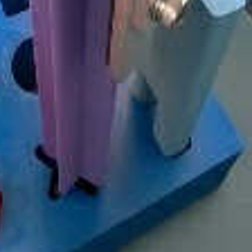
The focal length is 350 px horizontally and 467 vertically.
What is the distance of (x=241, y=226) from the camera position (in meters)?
0.290

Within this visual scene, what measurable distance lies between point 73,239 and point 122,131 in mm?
66

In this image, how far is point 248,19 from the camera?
0.381m

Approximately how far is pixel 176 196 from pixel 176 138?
0.038 meters

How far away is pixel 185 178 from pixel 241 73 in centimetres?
14.3

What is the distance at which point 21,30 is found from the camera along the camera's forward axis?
0.272 metres

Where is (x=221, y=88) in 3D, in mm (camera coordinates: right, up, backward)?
(86, 27, -340)

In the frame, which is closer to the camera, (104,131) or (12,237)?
(104,131)

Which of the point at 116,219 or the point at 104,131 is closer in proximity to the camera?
the point at 104,131

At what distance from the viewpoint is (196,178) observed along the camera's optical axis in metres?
0.250

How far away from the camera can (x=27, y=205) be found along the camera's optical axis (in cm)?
21.9

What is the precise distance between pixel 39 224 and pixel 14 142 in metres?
0.046

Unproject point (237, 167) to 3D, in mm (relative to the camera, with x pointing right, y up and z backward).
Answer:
(90, -25, -310)

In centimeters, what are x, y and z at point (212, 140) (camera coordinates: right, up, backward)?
(5.9, -0.7, -25.7)

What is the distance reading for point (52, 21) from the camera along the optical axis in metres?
0.128

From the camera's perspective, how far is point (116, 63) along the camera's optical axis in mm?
141

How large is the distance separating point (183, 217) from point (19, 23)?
174 millimetres

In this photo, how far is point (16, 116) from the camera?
0.242m

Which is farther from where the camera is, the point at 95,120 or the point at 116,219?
the point at 116,219

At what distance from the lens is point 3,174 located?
22.4 centimetres

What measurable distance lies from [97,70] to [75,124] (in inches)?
1.35
